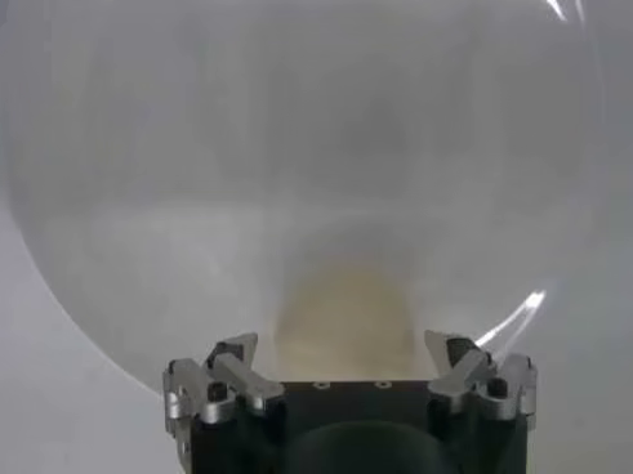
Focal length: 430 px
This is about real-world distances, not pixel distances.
<question>What is the distance between the spot at (x=569, y=210) and the spot at (x=94, y=147), measured point to point? Roughly is fine.</question>
<answer>approx. 11 inches</answer>
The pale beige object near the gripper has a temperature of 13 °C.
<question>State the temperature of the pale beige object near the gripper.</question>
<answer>The pale beige object has a temperature of 13 °C.</answer>
<question>How far is the spot at (x=143, y=450) to the spot at (x=370, y=139)? Roughly is fine.</question>
<answer>approx. 9 inches</answer>
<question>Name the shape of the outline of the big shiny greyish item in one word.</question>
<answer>Round</answer>
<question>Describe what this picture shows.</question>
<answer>A robot gripper with metal fingers is seen from above near a blurry, pale beige rounded object and a large, shiny, greyish circular surface.</answer>
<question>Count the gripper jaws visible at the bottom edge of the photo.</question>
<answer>There are two gripper jaws visible.</answer>
<question>Report the point-to-point distance between the spot at (x=90, y=32) and the spot @ (x=348, y=311). Roughly is fine.</question>
<answer>approx. 8 inches</answer>
